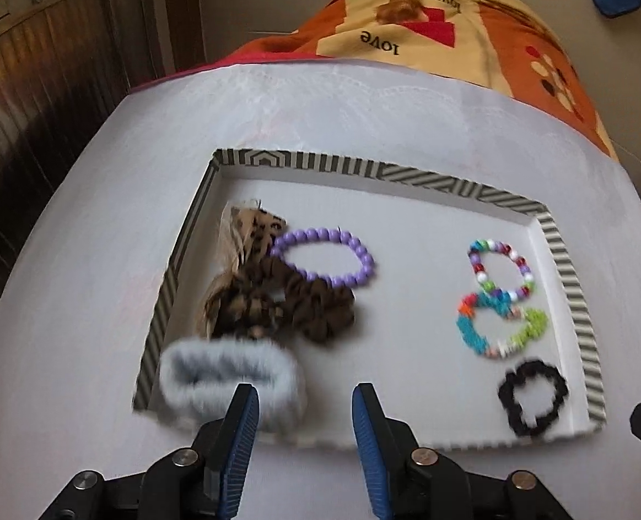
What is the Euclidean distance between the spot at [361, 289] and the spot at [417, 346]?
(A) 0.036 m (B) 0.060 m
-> (B)
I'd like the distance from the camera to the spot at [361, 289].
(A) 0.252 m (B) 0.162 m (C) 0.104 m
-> (A)
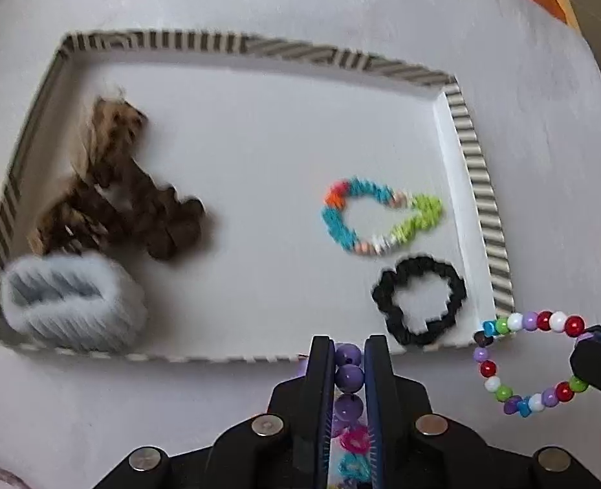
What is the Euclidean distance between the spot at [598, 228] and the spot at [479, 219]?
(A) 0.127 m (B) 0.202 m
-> (B)
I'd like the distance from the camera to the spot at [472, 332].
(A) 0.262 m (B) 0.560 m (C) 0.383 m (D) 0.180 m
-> (A)
